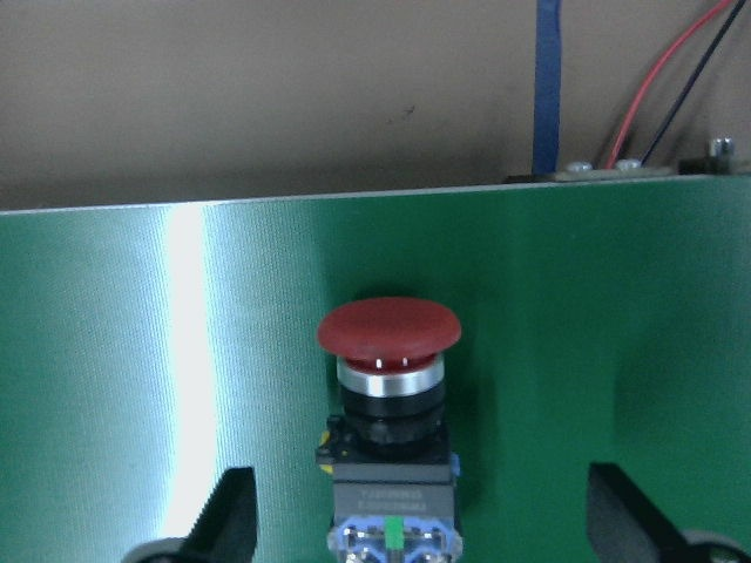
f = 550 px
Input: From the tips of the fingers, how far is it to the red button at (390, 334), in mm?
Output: approx 48mm
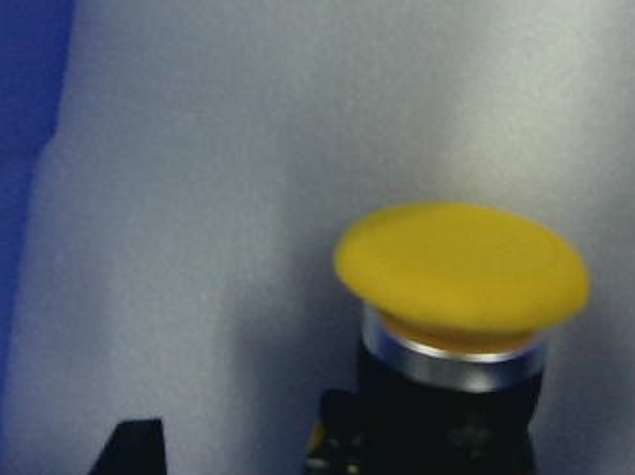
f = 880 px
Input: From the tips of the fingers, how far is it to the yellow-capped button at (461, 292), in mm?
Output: approx 46mm
